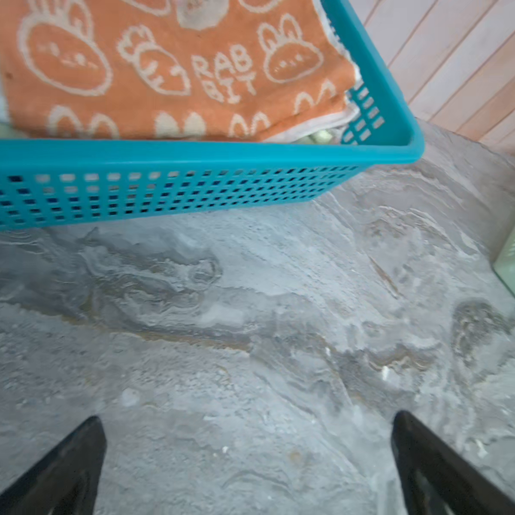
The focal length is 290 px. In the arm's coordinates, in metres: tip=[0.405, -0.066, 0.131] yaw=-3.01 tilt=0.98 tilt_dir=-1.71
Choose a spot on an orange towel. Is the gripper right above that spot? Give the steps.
Orange towel: at (97, 68)
Where the gripper would land: (180, 426)
Gap right in the image ≈ -0.085 m
Gap up in the image ≈ 0.196 m
Image right, in the arm's axes = (cos(yaw), sin(yaw)) = (cos(-3.01), sin(-3.01)) = (-0.991, -0.131)
Image up, in the arm's axes = (-sin(yaw), cos(yaw)) = (0.131, -0.991)
Move = gap right × image right + gap up × image up = -0.085 × (-0.991, -0.131) + 0.196 × (0.131, -0.991) = (0.110, -0.183) m
New position = tip + move = (0.405, -0.066) + (0.110, -0.183) = (0.515, -0.249) m
Distance to move = √(0.110² + (-0.183)²) = 0.214 m
Lined up (within 0.02 m)? 0.214 ≥ 0.02, so no
